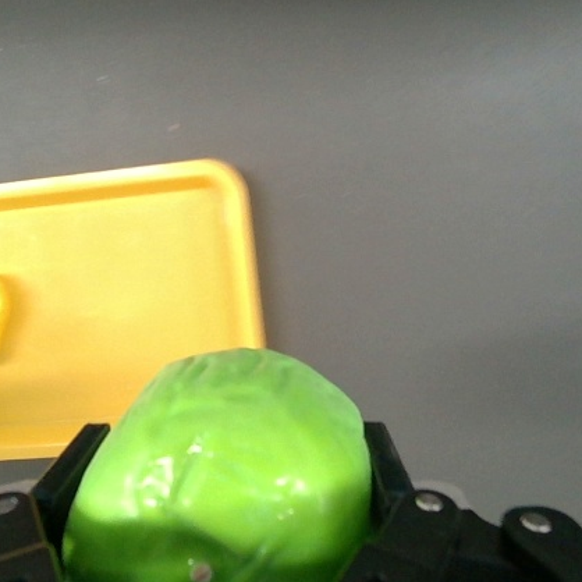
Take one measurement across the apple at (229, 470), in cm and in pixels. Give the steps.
Actual span ≈ 6.8 cm
Edges: (87, 470), (371, 470)
Apparent span = 371 − 87 = 284 px
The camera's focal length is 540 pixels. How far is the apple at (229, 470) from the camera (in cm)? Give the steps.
Depth = focal length × actual span / apparent span = 540 × 6.8 / 284 = 12.9 cm
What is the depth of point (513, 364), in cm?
50.3
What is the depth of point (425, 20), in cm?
47.6
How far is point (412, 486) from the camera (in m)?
0.12
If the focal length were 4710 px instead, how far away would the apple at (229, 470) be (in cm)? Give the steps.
Depth = focal length × actual span / apparent span = 4710 × 6.8 / 284 = 112.8 cm
